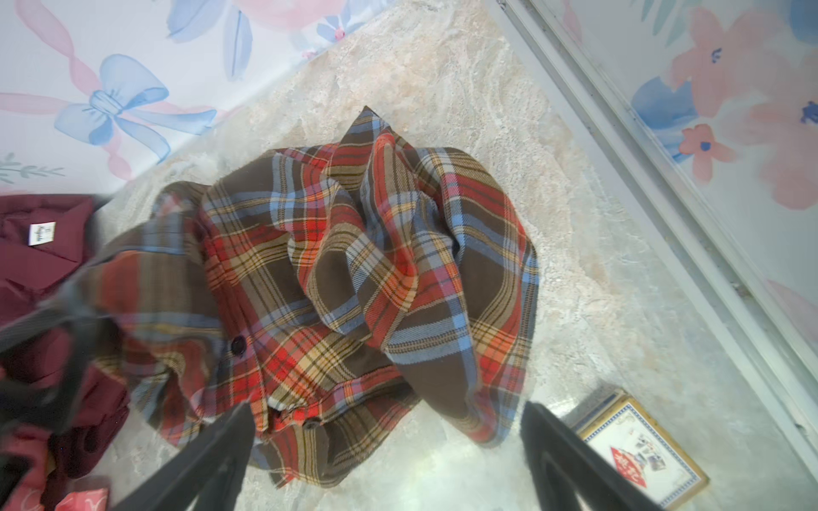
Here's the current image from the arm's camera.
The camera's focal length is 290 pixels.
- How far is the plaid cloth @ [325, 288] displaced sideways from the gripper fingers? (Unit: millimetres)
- Left 44 millimetres
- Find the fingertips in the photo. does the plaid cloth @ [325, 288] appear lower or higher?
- Higher
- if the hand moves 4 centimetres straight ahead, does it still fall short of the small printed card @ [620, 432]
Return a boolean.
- True
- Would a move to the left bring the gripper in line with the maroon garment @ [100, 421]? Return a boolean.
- True
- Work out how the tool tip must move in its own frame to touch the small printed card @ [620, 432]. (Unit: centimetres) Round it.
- Right 16 centimetres, down 10 centimetres and forward 6 centimetres
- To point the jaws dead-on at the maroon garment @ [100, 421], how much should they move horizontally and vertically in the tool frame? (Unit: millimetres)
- Left 332 millimetres and down 225 millimetres
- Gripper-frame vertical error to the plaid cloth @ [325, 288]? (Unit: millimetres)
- Down 27 millimetres
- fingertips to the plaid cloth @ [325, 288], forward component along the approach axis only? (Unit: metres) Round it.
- Approximately 0.12 metres
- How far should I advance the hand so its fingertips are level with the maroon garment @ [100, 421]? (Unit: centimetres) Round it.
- Approximately 16 centimetres
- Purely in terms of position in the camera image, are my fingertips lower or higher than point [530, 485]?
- Higher
